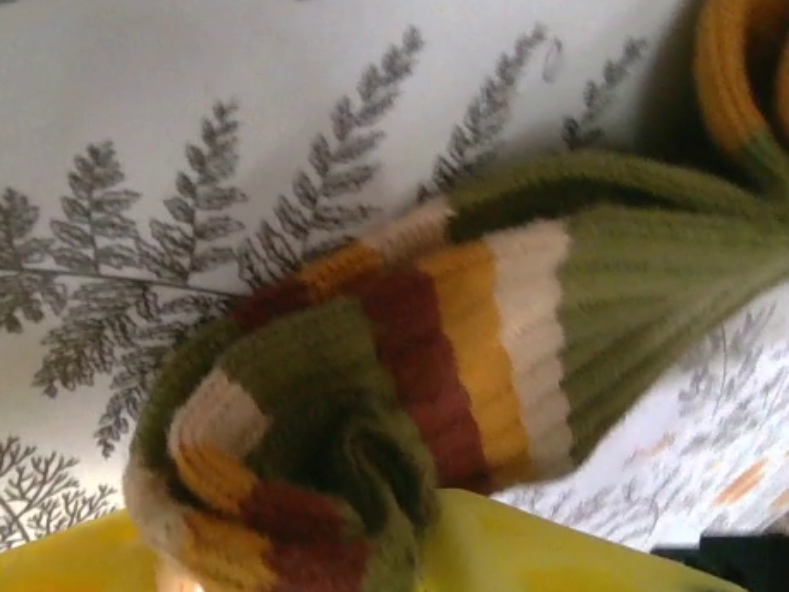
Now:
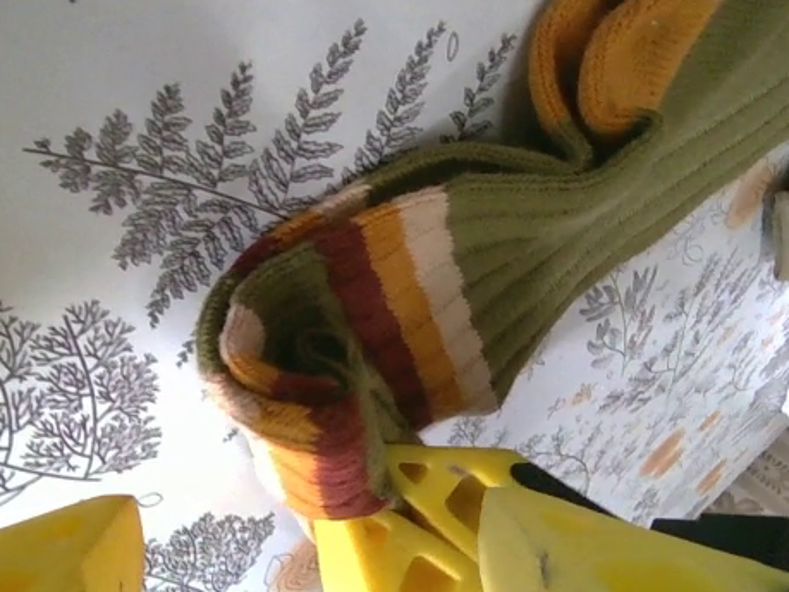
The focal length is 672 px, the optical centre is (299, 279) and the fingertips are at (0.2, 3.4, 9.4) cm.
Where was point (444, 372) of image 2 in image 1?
[515, 446]
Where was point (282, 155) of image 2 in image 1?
[290, 229]
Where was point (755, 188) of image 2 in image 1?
out of view
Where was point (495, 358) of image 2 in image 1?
[582, 424]
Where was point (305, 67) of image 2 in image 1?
[323, 104]
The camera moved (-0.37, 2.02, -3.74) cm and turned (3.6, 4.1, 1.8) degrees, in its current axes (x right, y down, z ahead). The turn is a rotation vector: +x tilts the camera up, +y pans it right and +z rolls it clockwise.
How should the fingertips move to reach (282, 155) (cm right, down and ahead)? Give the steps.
In image 1: (290, 229)
Lens distortion: small
Without the rotation = (290, 229) rotated by (-3.6, -4.1, -1.8) degrees = (241, 272)
Shift in y = 272 - 155 = 117 px
Pixels from centre = 272 - 279 = -7 px
Depth = (focal length × move down - pixels from centre × move ahead) / shift = (672 × 2.02 - (-7) × (-3.74)) / 117 = (1357.44 - 26.18) / 117 = 1331.26 / 117 = 11.4 cm
Right of the camera = (x - centre x) × depth / focal length = (282 - 299) × 11.4 / 672 = -0.3 cm
Down from the camera = (y - centre y) × depth / focal length = (155 - 279) × 11.4 / 672 = -2.1 cm
From the fingertips = (right, down, depth) - fingertips = (-0.3, -2.1, 11.4) - (0.2, 3.4, 9.4) = (-0.5, -5.5, 2.0) cm
Would closing now pinch that exact spot? no
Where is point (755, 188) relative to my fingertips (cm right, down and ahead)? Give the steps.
In image 1: out of view, so can't triangulate
Estimated depth ≈ 24.7 cm
Right of the camera ≈ 17.0 cm
Down from the camera ≈ -3.4 cm
From the fingertips = (right, down, depth) - fingertips = (17.0, -3.4, 24.7) - (0.2, 3.4, 9.4) = (16.8, -6.8, 15.3) cm
Would closing now pinch that exact spot? no
